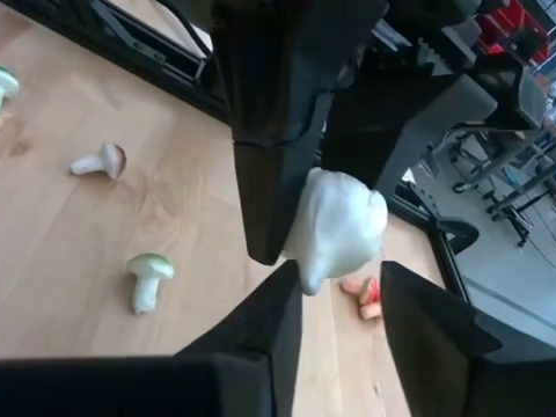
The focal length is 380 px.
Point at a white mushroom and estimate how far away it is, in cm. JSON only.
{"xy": [148, 265], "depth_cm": 23.7}
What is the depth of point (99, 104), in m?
0.325
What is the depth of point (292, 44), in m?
0.091
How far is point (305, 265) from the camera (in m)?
0.099
